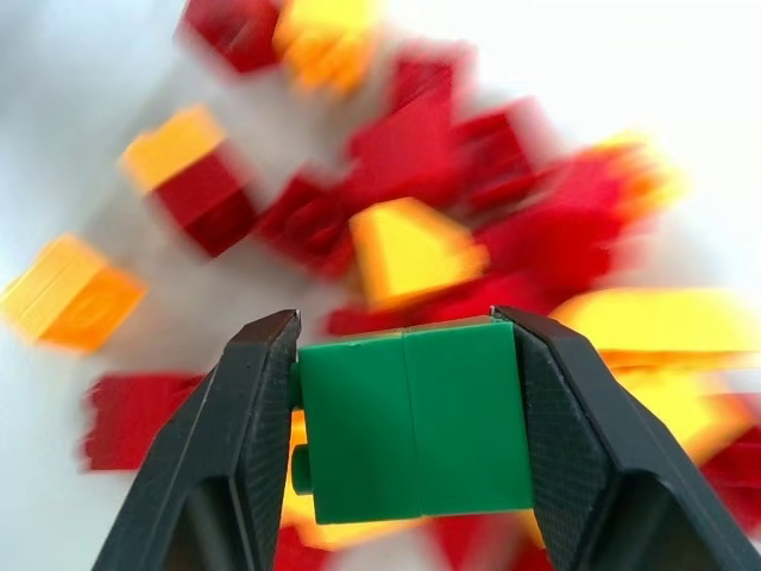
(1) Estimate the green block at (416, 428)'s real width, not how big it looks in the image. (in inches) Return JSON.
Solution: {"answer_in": 1.5}
